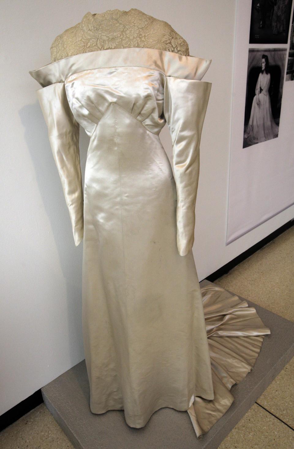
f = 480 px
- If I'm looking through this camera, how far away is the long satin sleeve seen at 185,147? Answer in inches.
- 57.5in
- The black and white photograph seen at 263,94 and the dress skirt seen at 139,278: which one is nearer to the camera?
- the dress skirt
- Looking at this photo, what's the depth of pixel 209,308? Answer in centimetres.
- 240.9cm
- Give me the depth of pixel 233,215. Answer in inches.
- 112.5in
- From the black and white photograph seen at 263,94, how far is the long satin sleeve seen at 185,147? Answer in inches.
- 56.2in
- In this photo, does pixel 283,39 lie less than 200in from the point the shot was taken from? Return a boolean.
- true
